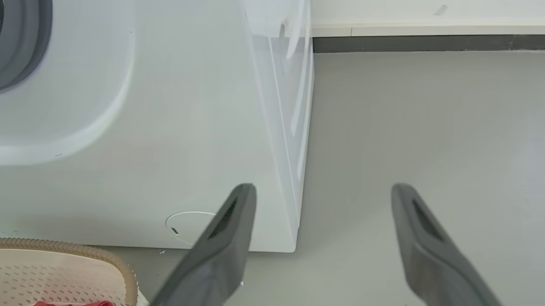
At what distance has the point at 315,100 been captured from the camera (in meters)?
0.802

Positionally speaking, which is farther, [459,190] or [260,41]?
[459,190]

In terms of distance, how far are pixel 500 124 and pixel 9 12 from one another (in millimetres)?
774

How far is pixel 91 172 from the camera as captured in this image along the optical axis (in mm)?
408

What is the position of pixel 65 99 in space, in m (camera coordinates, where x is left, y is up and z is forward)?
(0.199, 0.051, 0.359)

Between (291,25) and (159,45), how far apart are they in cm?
23.7

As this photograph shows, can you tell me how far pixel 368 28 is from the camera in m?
0.860

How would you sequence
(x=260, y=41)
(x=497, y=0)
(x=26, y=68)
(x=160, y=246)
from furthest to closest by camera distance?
(x=497, y=0) → (x=160, y=246) → (x=26, y=68) → (x=260, y=41)

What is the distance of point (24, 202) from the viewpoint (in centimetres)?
48.7

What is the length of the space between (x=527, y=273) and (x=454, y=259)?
0.532 m

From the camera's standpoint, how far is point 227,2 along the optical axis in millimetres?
239

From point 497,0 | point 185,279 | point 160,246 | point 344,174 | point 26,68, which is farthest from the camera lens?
point 497,0

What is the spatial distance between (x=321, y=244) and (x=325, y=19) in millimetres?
592

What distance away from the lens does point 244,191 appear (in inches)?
4.16

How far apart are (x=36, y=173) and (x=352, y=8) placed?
0.731 metres

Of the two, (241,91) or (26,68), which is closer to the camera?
(241,91)

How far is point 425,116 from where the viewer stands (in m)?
0.710

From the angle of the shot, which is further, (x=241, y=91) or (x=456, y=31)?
(x=456, y=31)

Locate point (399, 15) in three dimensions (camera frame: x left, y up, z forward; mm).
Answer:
(-312, 339, 824)

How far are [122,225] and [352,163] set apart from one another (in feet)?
1.315

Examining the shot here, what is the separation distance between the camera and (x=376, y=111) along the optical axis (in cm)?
74.3

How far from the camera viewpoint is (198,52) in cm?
27.1

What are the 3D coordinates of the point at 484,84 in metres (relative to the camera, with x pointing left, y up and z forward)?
(-0.495, 0.163, 0.751)
